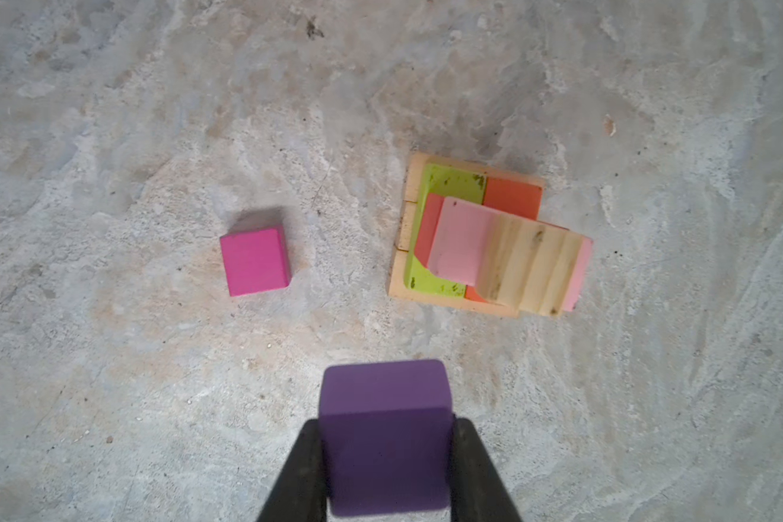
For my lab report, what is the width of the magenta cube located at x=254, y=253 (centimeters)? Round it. 3 cm
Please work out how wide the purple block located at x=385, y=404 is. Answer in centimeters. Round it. 3 cm
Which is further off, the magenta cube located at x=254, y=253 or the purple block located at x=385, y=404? the magenta cube
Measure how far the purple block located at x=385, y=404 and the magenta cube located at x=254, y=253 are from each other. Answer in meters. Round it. 0.14 m
